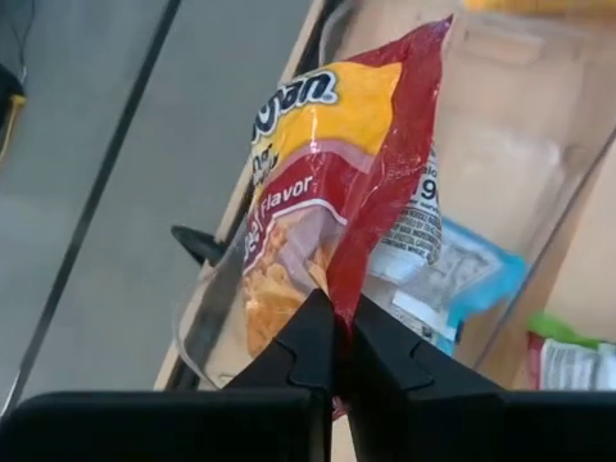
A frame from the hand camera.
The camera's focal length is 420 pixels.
**Which is the closer of the two, the snack bag @ (x=335, y=193) or the point at (x=161, y=273)? Use a full sentence.**
The snack bag @ (x=335, y=193) and the point at (x=161, y=273) differ in depth, and the closer of them is the snack bag @ (x=335, y=193).

**The point at (x=256, y=57) or the point at (x=386, y=27): which one is nearer the camera? Use a full sentence.**
For the point at (x=256, y=57) versus the point at (x=386, y=27), closer to the camera is the point at (x=386, y=27).

**In this picture, how far from the camera is the point at (x=22, y=259)? Use a full sentence.**
The camera depth at the point at (x=22, y=259) is 6.4 feet.

**Guess how far the point at (x=90, y=240) is from the lens. Use a full sentence.**
Seen from the camera, the point at (x=90, y=240) lies at a depth of 5.8 feet.

